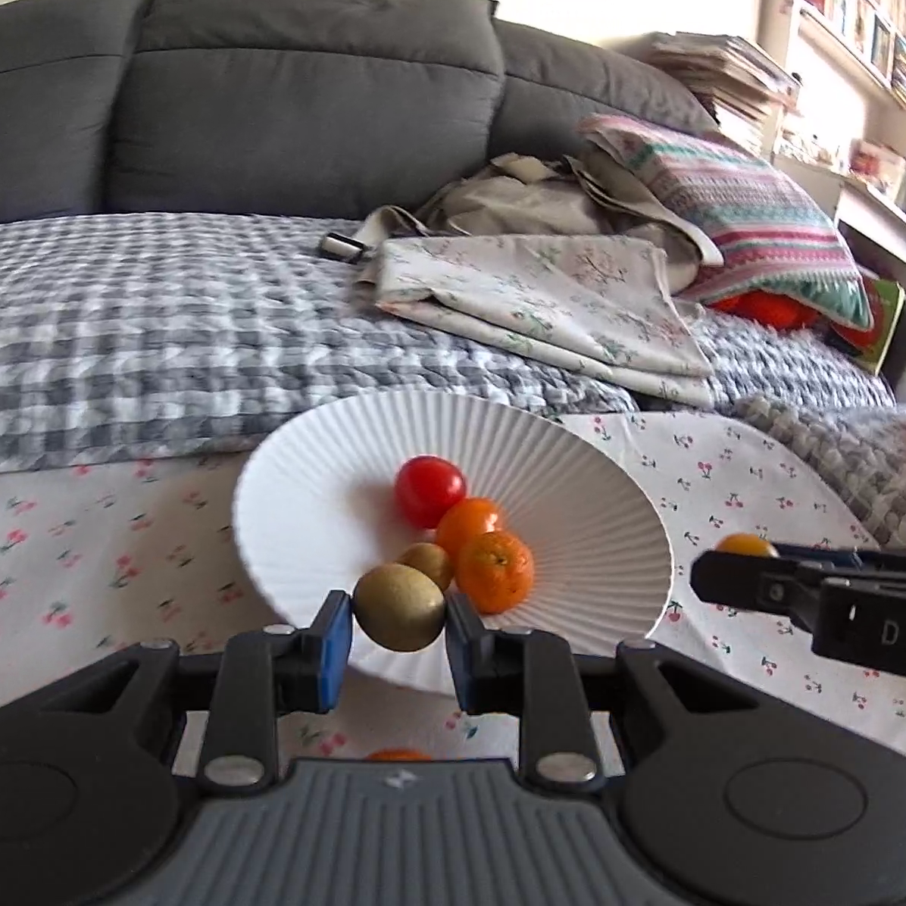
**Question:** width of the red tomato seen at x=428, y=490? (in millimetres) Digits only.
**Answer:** 39

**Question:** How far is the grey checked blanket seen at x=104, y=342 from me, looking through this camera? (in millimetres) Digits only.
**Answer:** 332

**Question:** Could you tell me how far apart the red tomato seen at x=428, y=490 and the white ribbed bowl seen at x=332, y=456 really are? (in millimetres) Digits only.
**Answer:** 59

